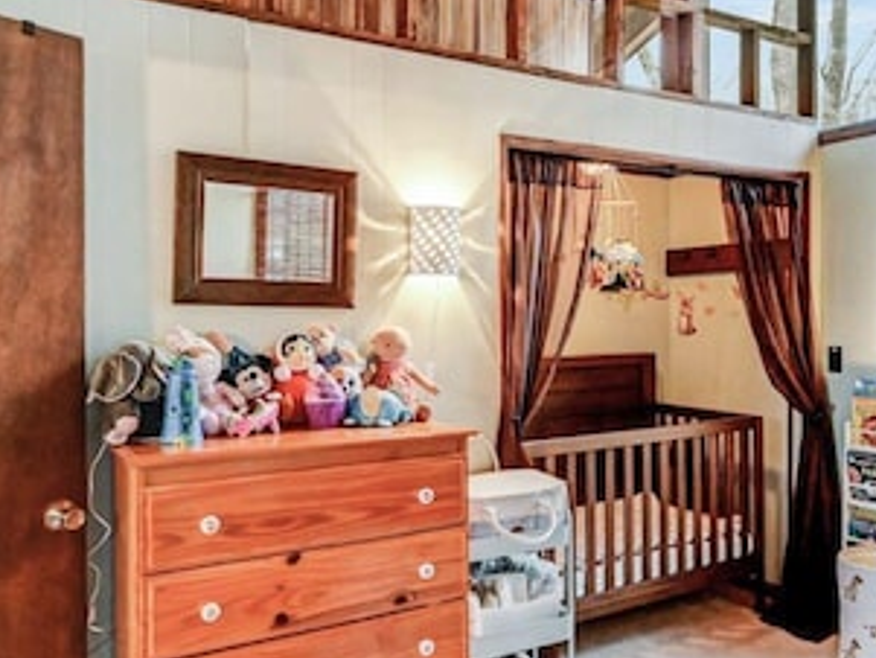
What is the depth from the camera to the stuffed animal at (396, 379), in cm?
286.1
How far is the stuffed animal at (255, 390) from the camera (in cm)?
252.1
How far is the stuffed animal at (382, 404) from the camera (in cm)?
266.4
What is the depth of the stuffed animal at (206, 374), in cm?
240.2
